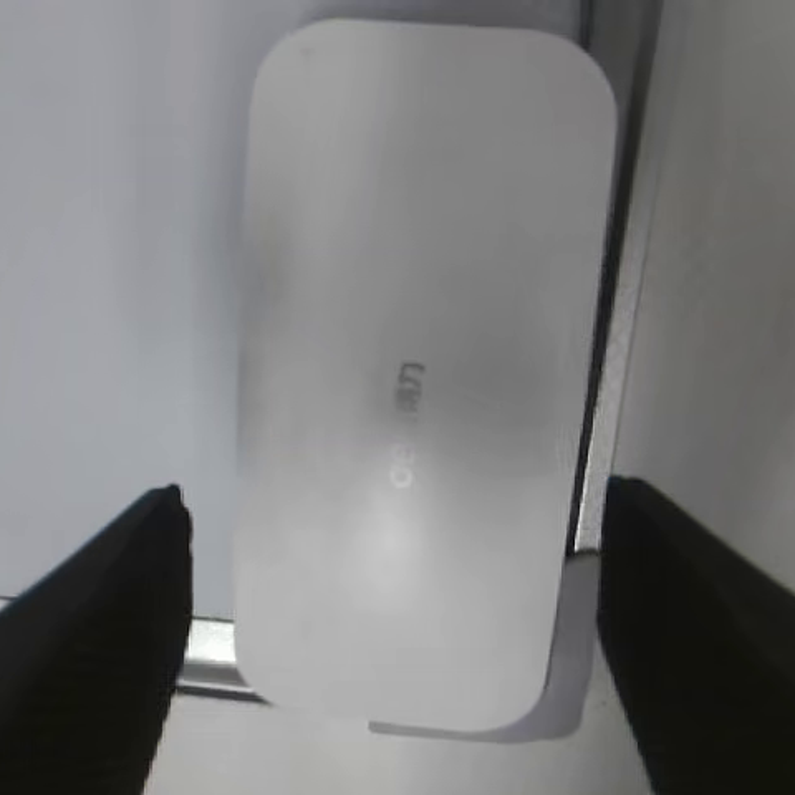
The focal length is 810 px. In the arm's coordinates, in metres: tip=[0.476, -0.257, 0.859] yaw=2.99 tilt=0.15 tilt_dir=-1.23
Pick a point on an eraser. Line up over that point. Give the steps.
Eraser: pixel (421, 366)
Going straight down, the gripper lands at: (400, 455)
Gap right in the picture ≈ 0.004 m
Gap up in the picture ≈ 0.017 m
Picture right, in the arm's axes = (cos(yaw), sin(yaw)) = (cos(2.99), sin(2.99)) = (-0.989, 0.151)
Picture up, in the arm's axes = (-sin(yaw), cos(yaw)) = (-0.151, -0.989)
Move = gap right * picture right + gap up * picture up = 0.004 * (-0.989, 0.151) + 0.017 * (-0.151, -0.989) = (-0.007, -0.016) m
New position = tip + move = (0.476, -0.257) + (-0.007, -0.016) = (0.469, -0.273) m
Distance to move = sqrt((-0.007)^2 + (-0.016)^2) = 0.017 m
Lined up to begin with (within 0.02 m)? 0.017 < 0.02, so yes
